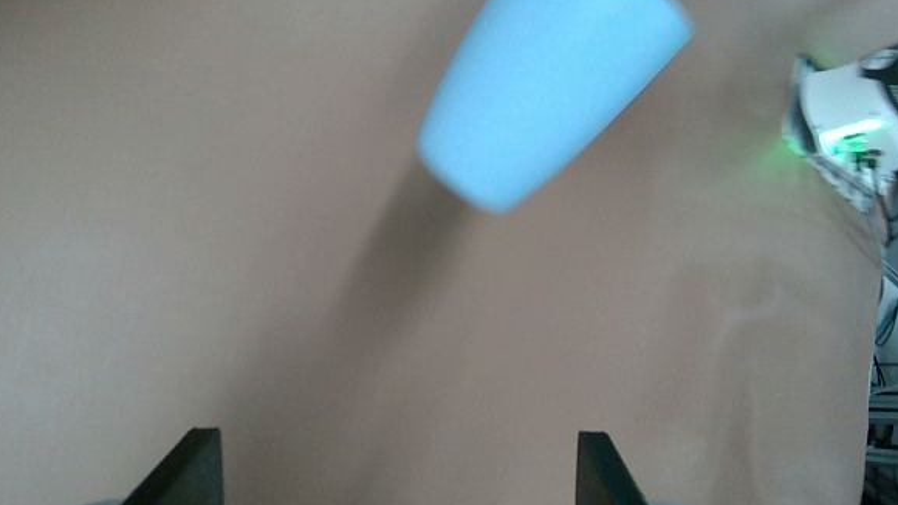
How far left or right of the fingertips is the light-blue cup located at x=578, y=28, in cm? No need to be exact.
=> 7 cm to the right
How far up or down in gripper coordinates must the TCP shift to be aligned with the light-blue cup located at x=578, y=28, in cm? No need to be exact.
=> 13 cm up
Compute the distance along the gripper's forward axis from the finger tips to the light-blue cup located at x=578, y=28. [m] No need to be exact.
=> around 0.09 m
